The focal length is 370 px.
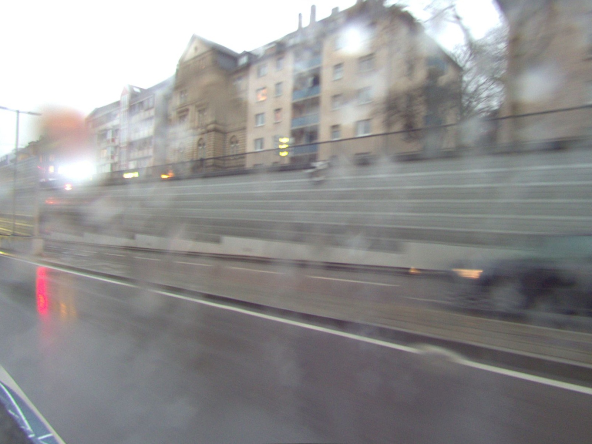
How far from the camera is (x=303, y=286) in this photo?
17.7m

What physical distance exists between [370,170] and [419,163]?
216 cm

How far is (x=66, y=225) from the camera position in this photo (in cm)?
4323

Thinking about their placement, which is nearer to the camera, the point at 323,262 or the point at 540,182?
the point at 540,182

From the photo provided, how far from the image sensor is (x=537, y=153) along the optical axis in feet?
37.0

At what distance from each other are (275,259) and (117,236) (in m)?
20.3

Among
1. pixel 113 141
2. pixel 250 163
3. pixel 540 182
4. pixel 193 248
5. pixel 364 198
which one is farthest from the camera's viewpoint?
pixel 113 141

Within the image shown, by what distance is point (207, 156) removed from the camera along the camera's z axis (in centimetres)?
4743

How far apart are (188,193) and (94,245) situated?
17343 mm

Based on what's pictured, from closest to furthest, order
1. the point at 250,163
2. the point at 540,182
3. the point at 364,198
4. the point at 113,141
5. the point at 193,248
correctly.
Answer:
the point at 540,182, the point at 364,198, the point at 193,248, the point at 250,163, the point at 113,141

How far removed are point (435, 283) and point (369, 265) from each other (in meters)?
2.91

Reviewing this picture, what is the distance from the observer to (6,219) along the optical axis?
24079mm

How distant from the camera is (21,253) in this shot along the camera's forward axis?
2034 cm

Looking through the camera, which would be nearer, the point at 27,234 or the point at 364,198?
the point at 364,198

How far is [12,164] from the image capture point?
23.2 m

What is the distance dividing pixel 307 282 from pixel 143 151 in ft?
166

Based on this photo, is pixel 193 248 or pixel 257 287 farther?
pixel 193 248

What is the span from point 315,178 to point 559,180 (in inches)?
382

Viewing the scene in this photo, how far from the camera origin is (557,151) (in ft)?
35.9

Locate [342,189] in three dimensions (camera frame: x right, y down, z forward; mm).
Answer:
(2078, -1390, 16450)

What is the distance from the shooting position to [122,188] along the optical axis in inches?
1290

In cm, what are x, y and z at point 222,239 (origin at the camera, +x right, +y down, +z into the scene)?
(-436, 106, 2236)

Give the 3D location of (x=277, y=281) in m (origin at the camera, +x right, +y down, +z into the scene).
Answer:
(-0.93, 2.97, 19.05)
